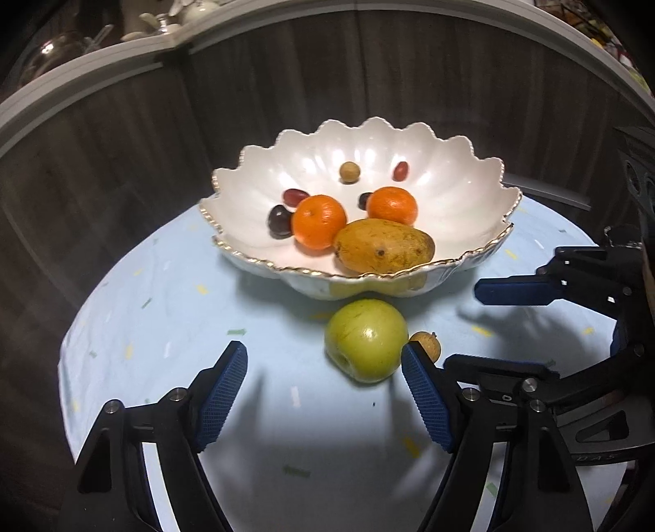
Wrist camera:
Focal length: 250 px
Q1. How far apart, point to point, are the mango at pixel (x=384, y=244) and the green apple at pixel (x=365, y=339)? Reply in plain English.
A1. ~7.1 cm

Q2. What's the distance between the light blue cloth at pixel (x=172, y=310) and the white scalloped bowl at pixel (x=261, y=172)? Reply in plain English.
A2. They're about 18.0 cm apart.

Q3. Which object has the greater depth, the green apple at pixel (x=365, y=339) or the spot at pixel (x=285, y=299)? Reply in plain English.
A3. Farther: the spot at pixel (x=285, y=299)

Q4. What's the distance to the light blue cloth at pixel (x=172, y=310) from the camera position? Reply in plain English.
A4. Roughly 20.3 cm.

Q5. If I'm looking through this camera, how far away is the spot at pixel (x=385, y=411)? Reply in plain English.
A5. Maybe 13.3 cm.

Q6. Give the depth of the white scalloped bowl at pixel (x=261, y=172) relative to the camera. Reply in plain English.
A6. That's 26.8 cm.

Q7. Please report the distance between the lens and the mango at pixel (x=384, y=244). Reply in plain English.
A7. Looks like 16.5 cm.

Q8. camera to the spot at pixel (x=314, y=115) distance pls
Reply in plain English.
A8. It's 41.1 cm away.

